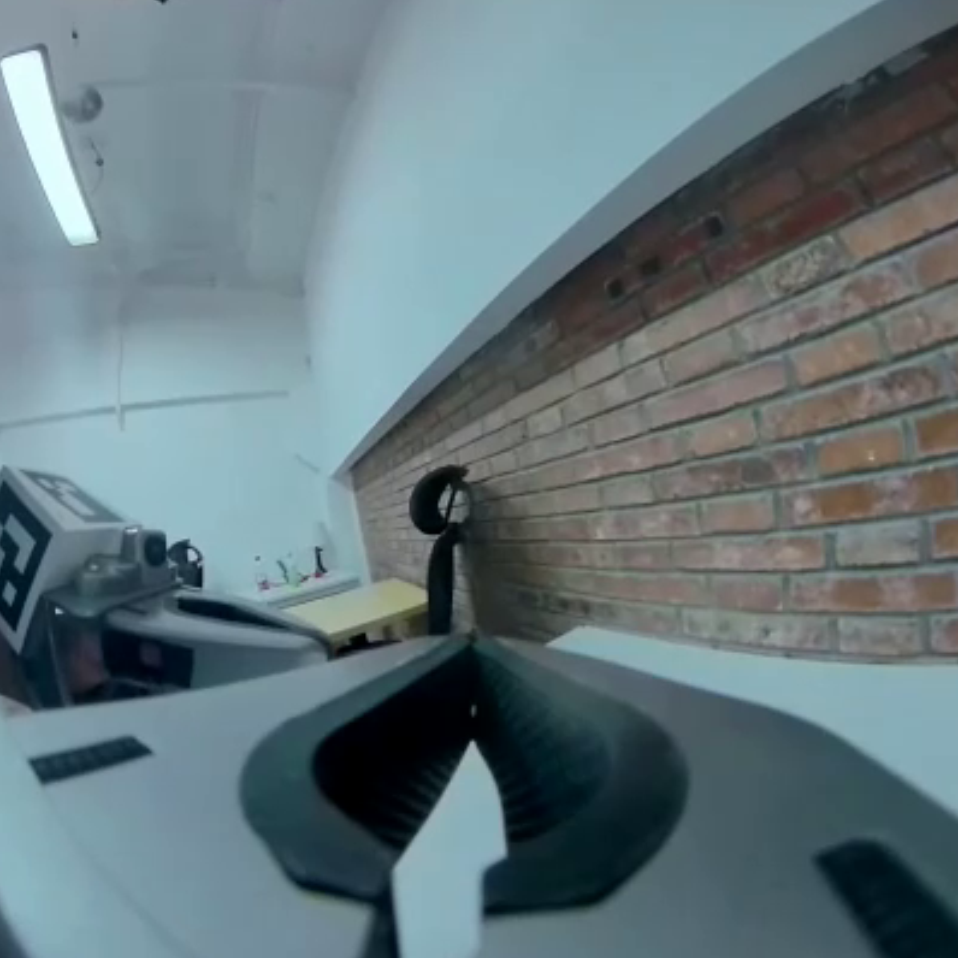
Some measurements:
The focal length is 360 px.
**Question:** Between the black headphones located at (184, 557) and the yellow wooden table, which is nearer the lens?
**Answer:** The yellow wooden table

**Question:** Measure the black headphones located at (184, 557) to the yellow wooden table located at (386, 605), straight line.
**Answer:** 53.4 inches

